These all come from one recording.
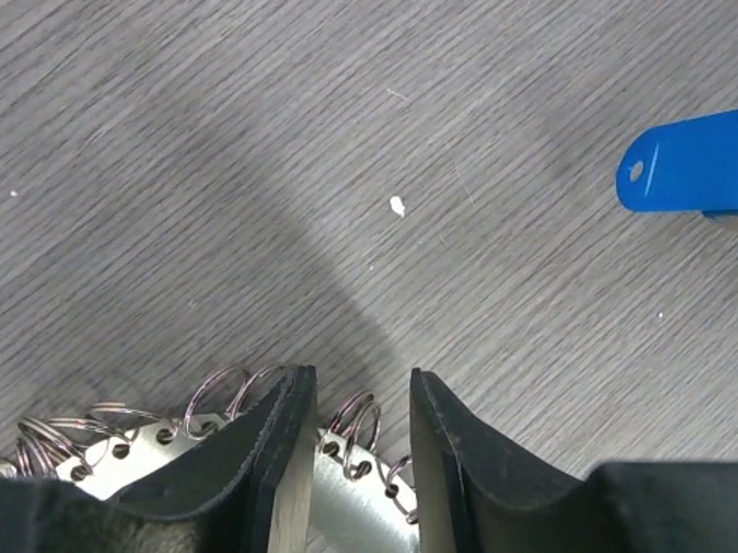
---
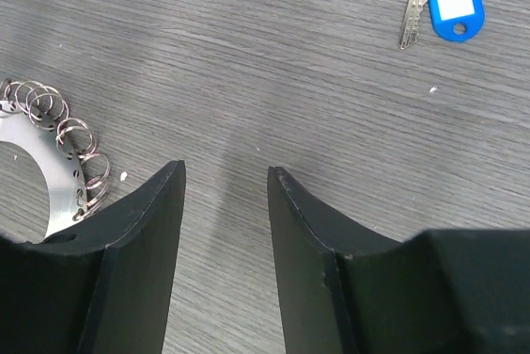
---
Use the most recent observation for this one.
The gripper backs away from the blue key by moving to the left.
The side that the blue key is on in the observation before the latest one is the right.
